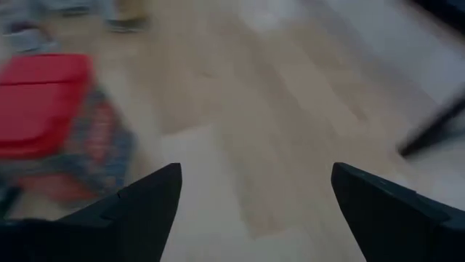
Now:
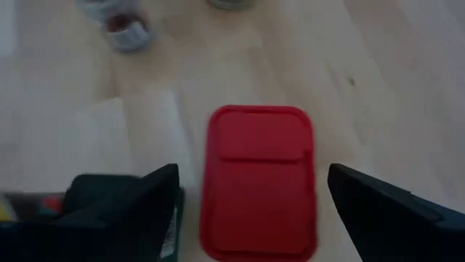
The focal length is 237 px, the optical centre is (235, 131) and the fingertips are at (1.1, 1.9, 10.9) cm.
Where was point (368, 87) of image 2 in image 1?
[216, 80]
